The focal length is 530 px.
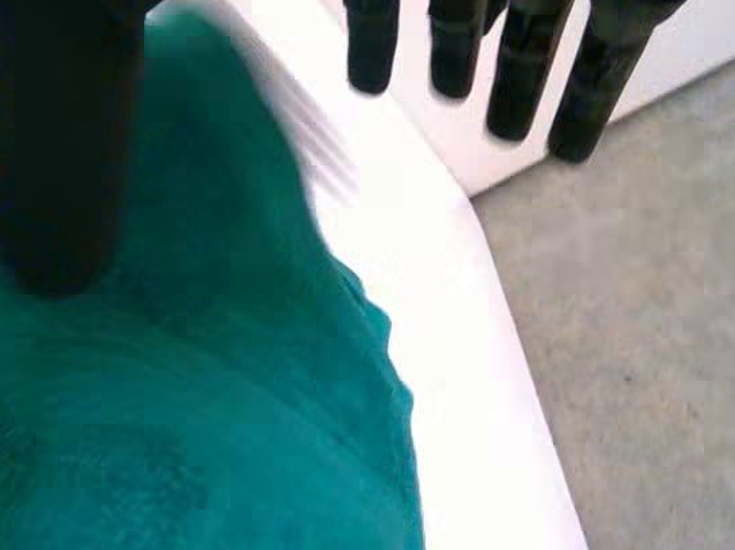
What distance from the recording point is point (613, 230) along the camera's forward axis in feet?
2.266

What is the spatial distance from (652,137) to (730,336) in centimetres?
30.4

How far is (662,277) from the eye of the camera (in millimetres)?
624

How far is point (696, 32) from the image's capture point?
672 mm

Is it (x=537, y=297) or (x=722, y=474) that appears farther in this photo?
(x=537, y=297)

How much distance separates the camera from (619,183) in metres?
0.720

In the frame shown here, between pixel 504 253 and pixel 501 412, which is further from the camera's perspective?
pixel 504 253

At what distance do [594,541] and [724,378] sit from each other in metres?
0.209

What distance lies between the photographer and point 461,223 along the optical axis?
0.697 meters

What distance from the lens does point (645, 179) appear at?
70.0cm

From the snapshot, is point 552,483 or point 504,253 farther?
point 504,253

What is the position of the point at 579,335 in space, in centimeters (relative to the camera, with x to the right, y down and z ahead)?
(25.6, 7.3, 64.8)

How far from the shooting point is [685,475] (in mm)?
516

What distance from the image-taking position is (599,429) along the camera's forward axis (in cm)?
58.1

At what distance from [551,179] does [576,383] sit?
0.319 m

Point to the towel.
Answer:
[198, 420]

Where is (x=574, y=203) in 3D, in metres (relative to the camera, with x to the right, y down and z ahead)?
(0.288, -0.100, 0.745)

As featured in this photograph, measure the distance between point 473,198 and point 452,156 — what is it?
0.341 feet
